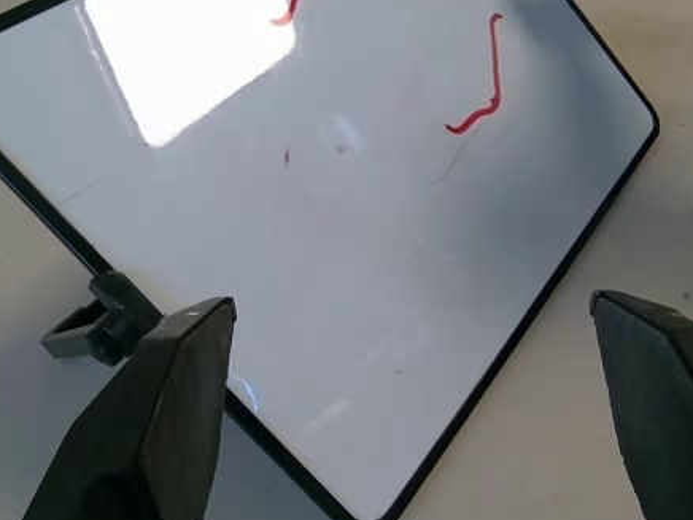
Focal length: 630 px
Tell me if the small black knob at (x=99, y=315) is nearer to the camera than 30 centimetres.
Yes.
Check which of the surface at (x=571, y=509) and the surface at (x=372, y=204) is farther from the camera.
The surface at (x=372, y=204).
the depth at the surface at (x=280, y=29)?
Approximately 25.3 centimetres.
